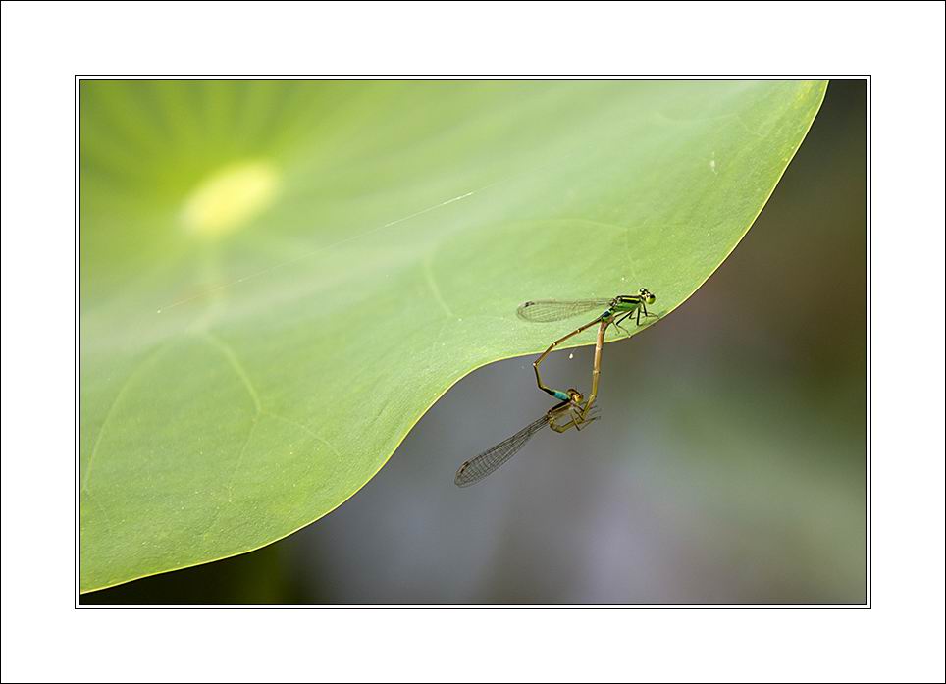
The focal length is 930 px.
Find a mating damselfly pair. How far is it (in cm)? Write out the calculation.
Position in the image: (569, 397)
Endpoints: (467, 486), (642, 288)
Size in pixels = √((642 − 467)² + (486 − 288)²) = 264 px
True size ≈ 4.0 cm
Distance = focal length × true size / size in pixels = 930 × 4.0 / 264 = 14.1 cm
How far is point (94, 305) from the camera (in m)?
0.13
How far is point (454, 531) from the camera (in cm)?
14.2
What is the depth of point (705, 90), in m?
0.14
